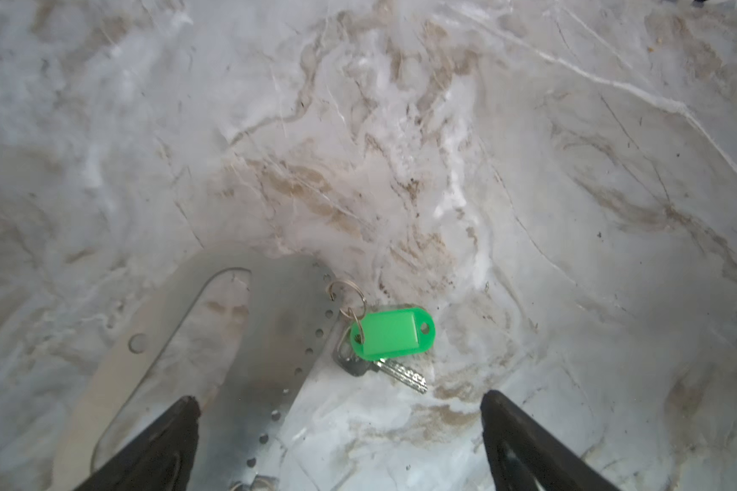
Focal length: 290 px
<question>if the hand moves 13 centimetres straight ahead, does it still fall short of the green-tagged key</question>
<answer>no</answer>
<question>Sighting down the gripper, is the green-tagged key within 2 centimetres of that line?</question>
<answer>no</answer>
